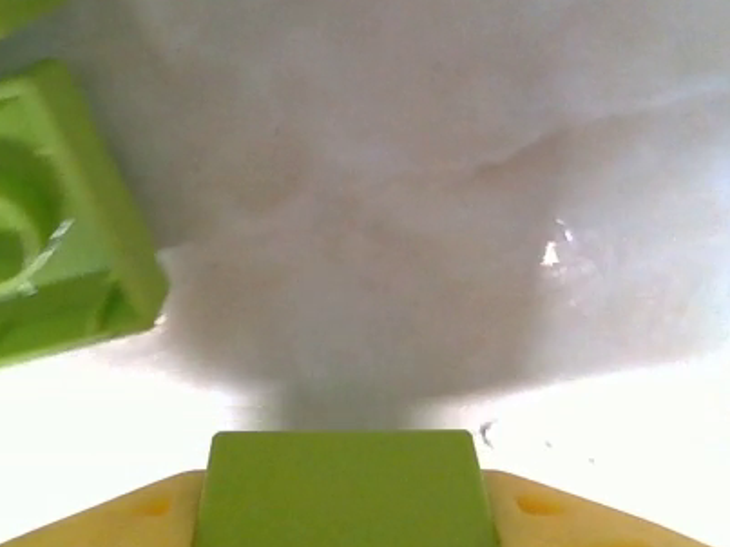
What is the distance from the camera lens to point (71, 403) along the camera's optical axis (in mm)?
107

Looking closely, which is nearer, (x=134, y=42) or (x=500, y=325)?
(x=134, y=42)

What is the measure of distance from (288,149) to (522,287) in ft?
0.12

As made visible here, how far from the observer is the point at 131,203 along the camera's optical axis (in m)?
0.08

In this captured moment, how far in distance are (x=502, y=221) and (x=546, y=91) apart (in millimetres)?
18

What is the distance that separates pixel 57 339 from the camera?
8.4cm

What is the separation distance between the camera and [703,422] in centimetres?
11.1

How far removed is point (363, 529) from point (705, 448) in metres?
0.07

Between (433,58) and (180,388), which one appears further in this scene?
(180,388)

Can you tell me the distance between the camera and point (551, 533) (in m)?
0.07

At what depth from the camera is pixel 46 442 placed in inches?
4.37

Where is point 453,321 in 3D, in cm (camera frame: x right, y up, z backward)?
(1.2, -0.7, -10.1)

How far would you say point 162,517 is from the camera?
0.08m

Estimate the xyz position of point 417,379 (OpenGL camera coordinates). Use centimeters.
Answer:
(0.8, -1.5, -10.6)

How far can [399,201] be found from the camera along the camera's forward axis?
91mm

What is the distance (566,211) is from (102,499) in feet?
0.28
